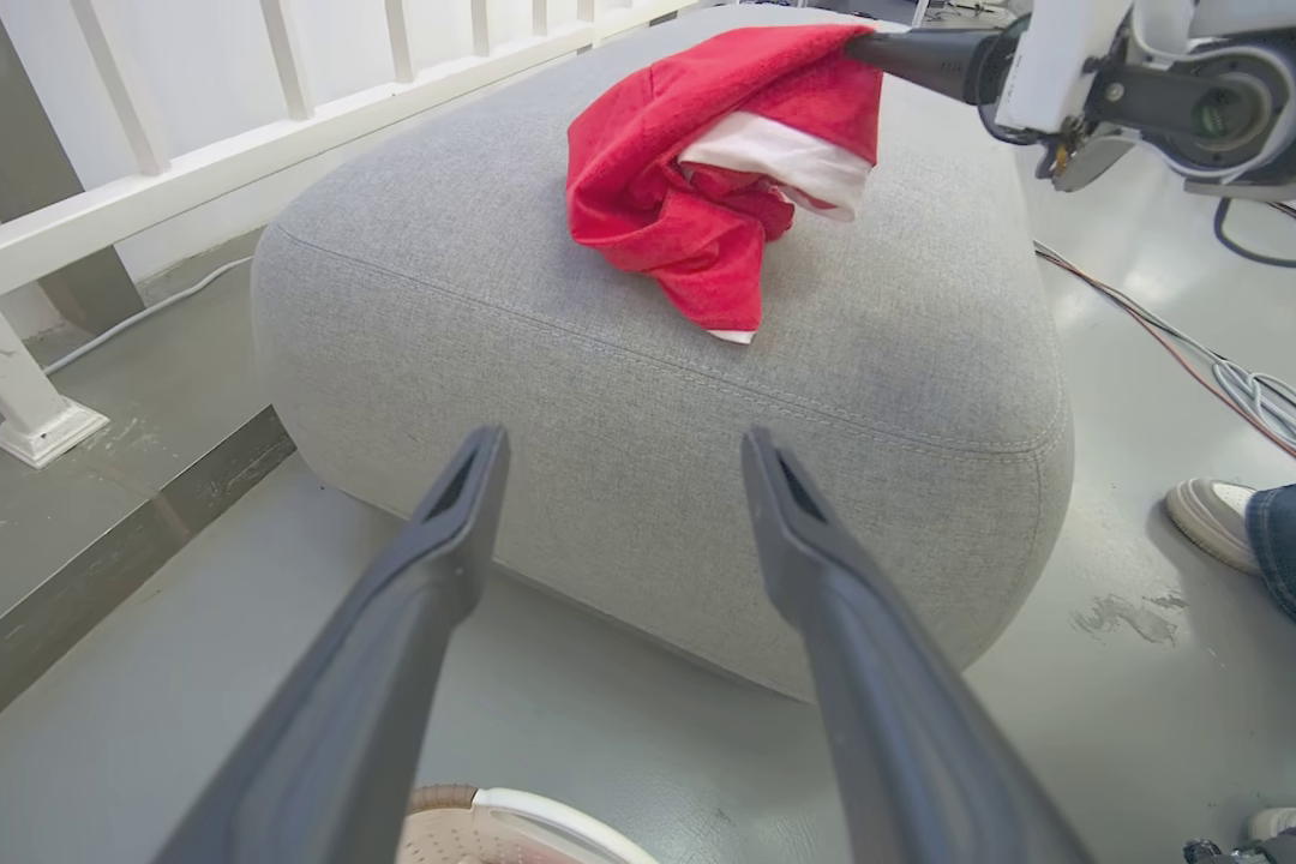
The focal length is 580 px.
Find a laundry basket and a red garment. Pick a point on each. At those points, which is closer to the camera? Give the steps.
Laundry basket: at (468, 826), depth: about 31.8 cm
Red garment: at (682, 217), depth: about 28.4 cm
Compare the depths: 28.4 < 31.8
Closer to the camera: red garment
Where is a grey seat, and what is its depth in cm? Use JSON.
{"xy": [447, 322], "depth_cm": 34.0}
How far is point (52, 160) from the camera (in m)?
0.622
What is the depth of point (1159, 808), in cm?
44.0
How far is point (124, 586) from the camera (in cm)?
50.4
